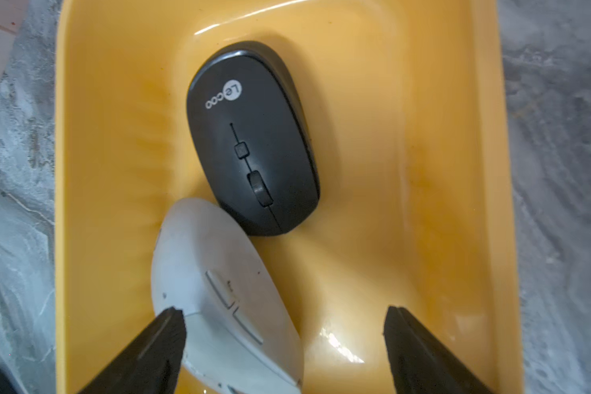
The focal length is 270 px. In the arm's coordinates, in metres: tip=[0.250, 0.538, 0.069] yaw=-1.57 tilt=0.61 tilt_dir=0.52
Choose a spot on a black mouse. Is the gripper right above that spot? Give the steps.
Black mouse: at (251, 136)
Going straight down, the gripper lands at: (320, 275)
Error right in the image ≈ -0.030 m
Error up in the image ≈ 0.069 m
Image right, in the arm's axes = (cos(yaw), sin(yaw)) = (cos(-1.57), sin(-1.57)) = (0.001, -1.000)
Image up, in the arm's axes = (-sin(yaw), cos(yaw)) = (1.000, 0.001)
Move = error right · image right + error up · image up = -0.030 · (0.001, -1.000) + 0.069 · (1.000, 0.001) = (0.069, 0.030) m
Goal = tip + move = (0.250, 0.538) + (0.069, 0.030) = (0.319, 0.568) m
Length of the move = √(0.069² + 0.030²) = 0.075 m
Lined up (within 0.02 m)? 0.075 ≥ 0.02, so no
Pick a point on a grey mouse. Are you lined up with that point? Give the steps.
Grey mouse: at (222, 306)
Going straight down, the gripper lands at: (320, 275)
Error right in the image ≈ -0.030 m
Error up in the image ≈ -0.001 m
Image right, in the arm's axes = (cos(yaw), sin(yaw)) = (cos(-1.57), sin(-1.57)) = (0.001, -1.000)
Image up, in the arm's axes = (-sin(yaw), cos(yaw)) = (1.000, 0.001)
Move = error right · image right + error up · image up = -0.030 · (0.001, -1.000) + (-0.001) · (1.000, 0.001) = (-0.001, 0.030) m
Goal = tip + move = (0.250, 0.538) + (-0.001, 0.030) = (0.249, 0.568) m
Length of the move = √((-0.001)² + 0.030²) = 0.030 m
Lined up (within 0.02 m)? 0.030 ≥ 0.02, so no
